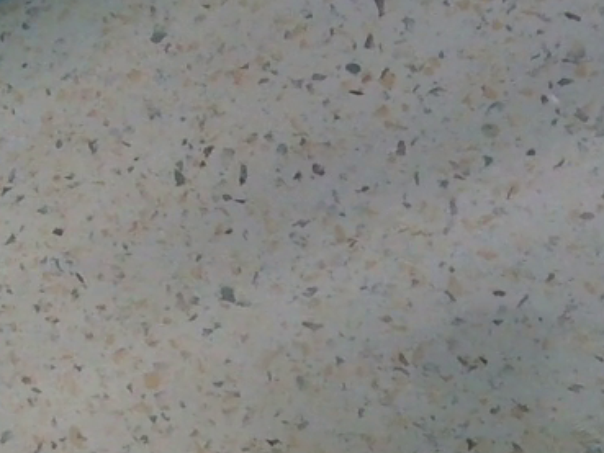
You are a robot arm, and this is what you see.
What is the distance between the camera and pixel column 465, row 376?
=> Approximately 13.0 centimeters
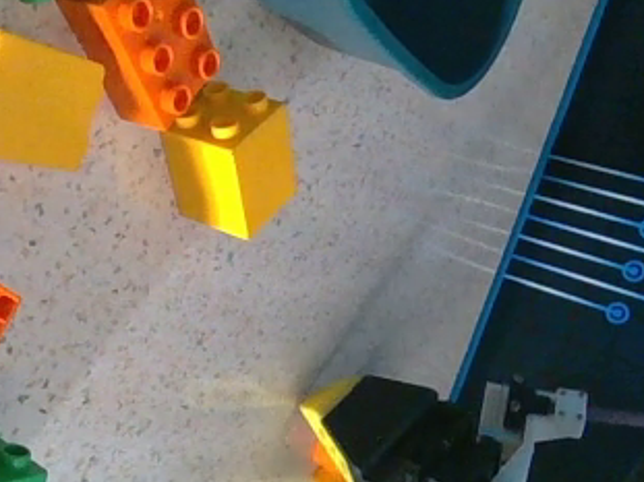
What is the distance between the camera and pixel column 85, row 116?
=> Approximately 22.3 centimeters
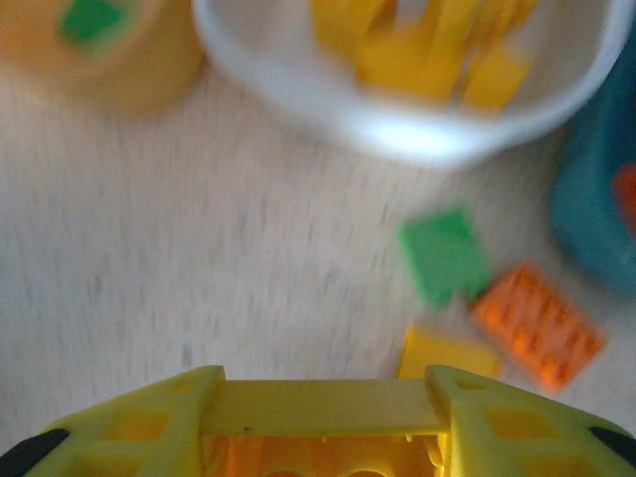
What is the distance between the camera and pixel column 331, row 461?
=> Approximately 7.9 centimeters
